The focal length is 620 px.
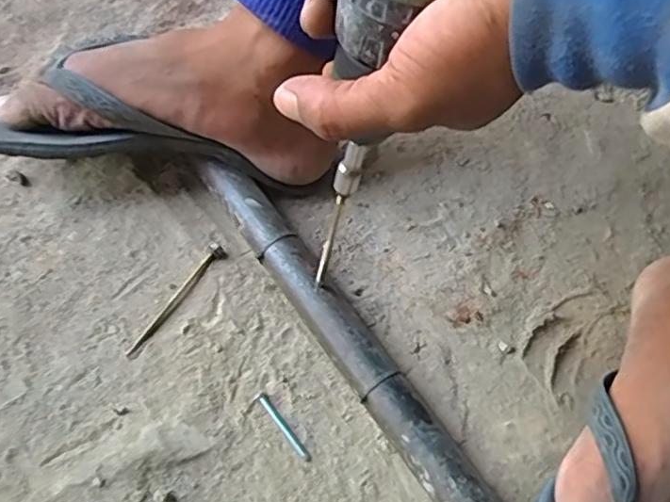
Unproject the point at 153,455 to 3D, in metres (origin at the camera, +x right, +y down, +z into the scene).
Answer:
(-0.106, 0.120, 0.365)

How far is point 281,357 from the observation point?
1.326 ft

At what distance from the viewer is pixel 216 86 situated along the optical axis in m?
0.395

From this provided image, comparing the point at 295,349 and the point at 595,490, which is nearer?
the point at 595,490

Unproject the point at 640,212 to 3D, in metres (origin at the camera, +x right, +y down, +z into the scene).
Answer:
(0.238, -0.030, 0.469)

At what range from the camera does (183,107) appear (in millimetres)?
404

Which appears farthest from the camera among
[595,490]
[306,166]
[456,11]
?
[306,166]

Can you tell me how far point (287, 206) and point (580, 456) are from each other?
0.862 ft

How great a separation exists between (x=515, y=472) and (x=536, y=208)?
0.652 feet

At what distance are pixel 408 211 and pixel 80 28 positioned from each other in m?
0.333

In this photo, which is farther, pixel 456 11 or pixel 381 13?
pixel 381 13

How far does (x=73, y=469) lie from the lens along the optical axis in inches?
14.46

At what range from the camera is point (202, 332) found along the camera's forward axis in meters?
0.411

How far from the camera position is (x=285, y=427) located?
0.382 metres

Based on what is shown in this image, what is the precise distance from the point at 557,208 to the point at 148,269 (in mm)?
306

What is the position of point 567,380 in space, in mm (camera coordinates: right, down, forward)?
(154, 86, 400)

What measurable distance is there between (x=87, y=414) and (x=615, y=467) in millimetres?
307

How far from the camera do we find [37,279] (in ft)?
1.421

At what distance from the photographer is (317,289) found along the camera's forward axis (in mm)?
396

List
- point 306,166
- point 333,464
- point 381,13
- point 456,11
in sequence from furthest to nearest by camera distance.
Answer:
1. point 306,166
2. point 333,464
3. point 381,13
4. point 456,11

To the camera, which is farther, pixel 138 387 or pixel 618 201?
pixel 618 201

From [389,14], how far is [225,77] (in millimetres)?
195

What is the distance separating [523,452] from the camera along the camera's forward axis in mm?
371
